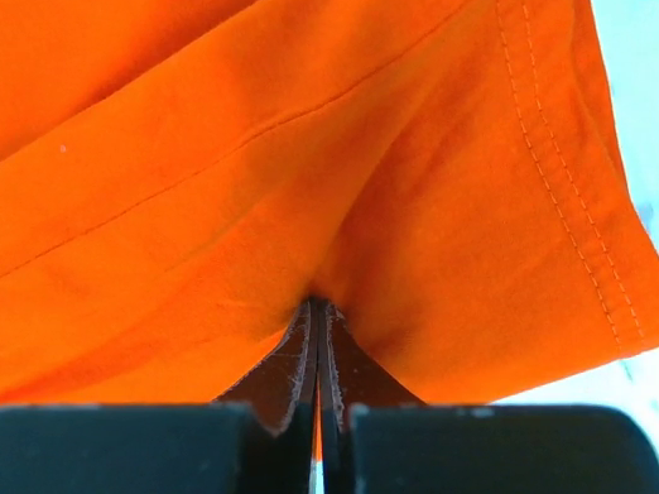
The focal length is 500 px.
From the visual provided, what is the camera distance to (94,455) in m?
0.032

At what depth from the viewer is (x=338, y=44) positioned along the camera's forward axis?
0.384 ft

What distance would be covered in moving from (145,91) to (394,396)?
0.093 m

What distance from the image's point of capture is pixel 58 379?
5.70 inches

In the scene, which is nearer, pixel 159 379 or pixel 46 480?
pixel 46 480

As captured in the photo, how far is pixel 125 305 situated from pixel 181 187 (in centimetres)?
3.8

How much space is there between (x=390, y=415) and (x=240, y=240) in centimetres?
10.3

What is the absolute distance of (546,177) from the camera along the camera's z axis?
13.2 centimetres

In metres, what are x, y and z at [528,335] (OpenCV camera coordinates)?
(0.056, 0.025, 0.140)

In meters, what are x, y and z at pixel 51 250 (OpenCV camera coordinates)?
(-0.075, 0.001, 0.131)

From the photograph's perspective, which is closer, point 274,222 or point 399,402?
point 399,402

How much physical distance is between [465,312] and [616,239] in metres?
0.046

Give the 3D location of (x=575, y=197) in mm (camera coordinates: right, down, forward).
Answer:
(66, -13, 133)

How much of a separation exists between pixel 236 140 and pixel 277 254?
0.032 metres

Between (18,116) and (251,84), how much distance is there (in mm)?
62

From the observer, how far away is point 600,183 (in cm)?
13.2

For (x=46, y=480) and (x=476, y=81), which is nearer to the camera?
(x=46, y=480)

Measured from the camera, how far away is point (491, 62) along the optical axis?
12.4 centimetres

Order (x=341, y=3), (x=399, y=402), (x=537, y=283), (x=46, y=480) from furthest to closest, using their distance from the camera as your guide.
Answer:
(x=537, y=283)
(x=341, y=3)
(x=399, y=402)
(x=46, y=480)

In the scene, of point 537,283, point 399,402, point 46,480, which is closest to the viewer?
point 46,480

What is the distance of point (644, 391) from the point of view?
6.34 inches

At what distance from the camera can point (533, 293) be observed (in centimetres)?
13.8

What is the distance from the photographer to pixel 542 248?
13.6 centimetres
